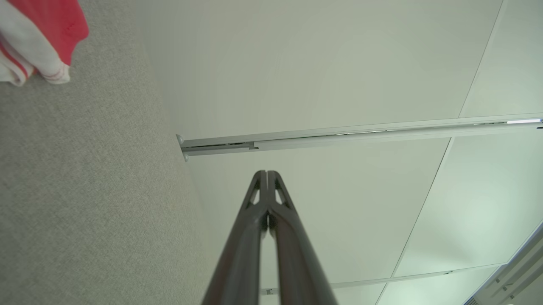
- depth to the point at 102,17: 210mm
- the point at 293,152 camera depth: 788mm
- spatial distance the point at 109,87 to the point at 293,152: 632mm
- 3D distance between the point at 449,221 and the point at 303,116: 1029mm
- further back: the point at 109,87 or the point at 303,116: the point at 303,116
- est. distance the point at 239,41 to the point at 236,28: 34mm
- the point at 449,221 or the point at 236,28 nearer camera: the point at 236,28
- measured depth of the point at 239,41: 583mm
